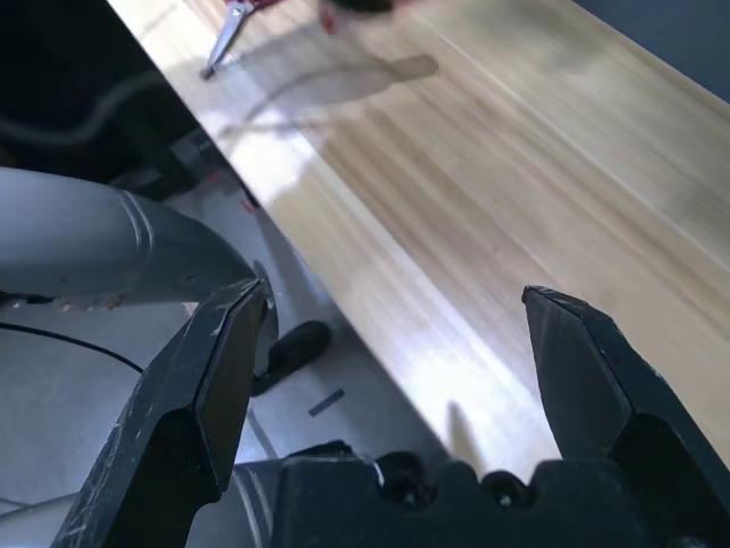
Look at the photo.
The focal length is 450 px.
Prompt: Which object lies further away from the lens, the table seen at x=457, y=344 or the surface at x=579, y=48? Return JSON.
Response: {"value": "surface at x=579, y=48"}

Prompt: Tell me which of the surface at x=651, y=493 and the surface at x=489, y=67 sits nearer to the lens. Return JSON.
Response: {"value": "surface at x=651, y=493"}

